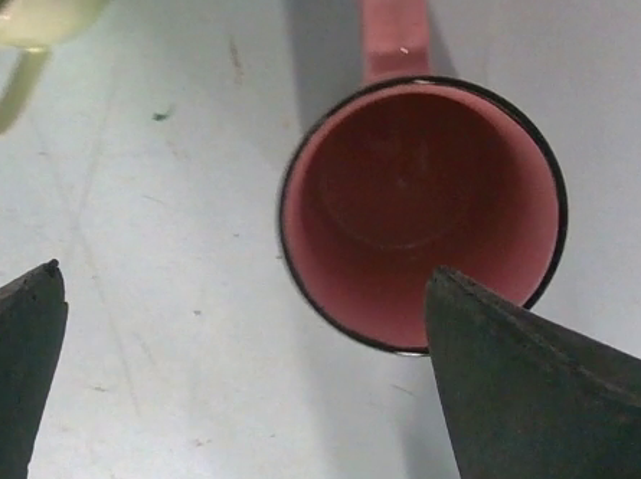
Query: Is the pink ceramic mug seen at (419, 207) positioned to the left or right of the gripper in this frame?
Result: Right
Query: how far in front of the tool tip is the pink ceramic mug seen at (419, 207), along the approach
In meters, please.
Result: 0.106 meters
